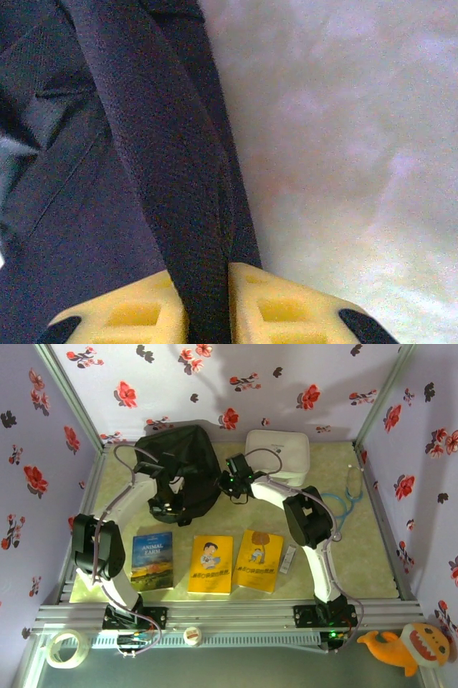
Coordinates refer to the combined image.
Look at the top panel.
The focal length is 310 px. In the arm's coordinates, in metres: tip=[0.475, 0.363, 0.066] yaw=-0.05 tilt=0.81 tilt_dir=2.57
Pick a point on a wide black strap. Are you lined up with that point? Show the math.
Wide black strap: at (161, 148)
Where the gripper would land if lowered straight down: (286, 238)
Gap right in the picture ≈ 0.002 m
Gap up in the picture ≈ 0.039 m
Picture right, in the arm's axes = (cos(yaw), sin(yaw)) = (cos(-0.05), sin(-0.05)) = (0.999, -0.050)
Picture up, in the arm's axes = (-sin(yaw), cos(yaw)) = (0.050, 0.999)
Move = gap right · picture right + gap up · picture up = 0.002 · (0.999, -0.050) + 0.039 · (0.050, 0.999) = (0.004, 0.039) m
New position = tip + move = (0.475, 0.363) + (0.004, 0.039) = (0.479, 0.402) m
Length of the move = √(0.004² + 0.039²) = 0.039 m
Lined up (within 0.02 m)? 0.039 ≥ 0.02, so no
